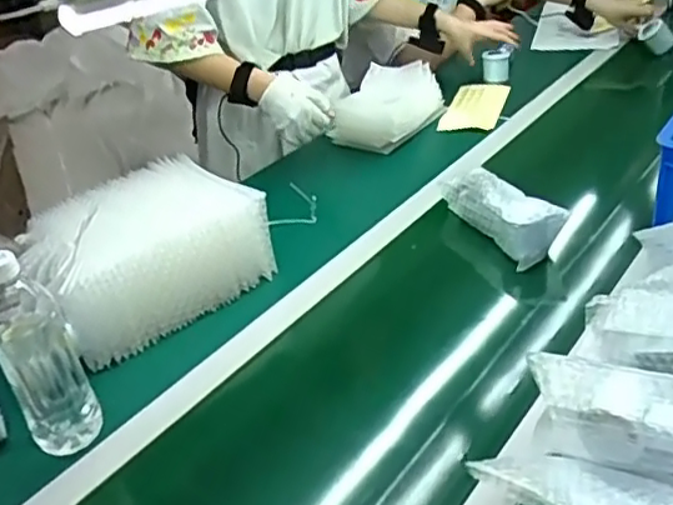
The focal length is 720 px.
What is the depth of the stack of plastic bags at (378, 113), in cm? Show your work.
Edges: (332, 142), (431, 70)
Actual size ≈ 22.7 cm
Size in the image = √((431 − 332)² + (142 − 70)²) = 122 px
Distance = focal length × actual size / size in the image = 720 × 22.7 / 122 = 134.0 cm
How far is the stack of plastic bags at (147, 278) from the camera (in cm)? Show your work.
Edges: (54, 296), (265, 192)
Actual size ≈ 30.2 cm
Size in the image = √((265 − 54)² + (296 − 192)²) = 235 px
Distance = focal length × actual size / size in the image = 720 × 30.2 / 235 = 92.5 cm
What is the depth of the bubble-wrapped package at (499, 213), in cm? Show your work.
Edges: (445, 183), (551, 245)
Actual size ≈ 17.0 cm
Size in the image = √((551 − 445)² + (245 − 183)²) = 123 px
Distance = focal length × actual size / size in the image = 720 × 17.0 / 123 = 99.5 cm
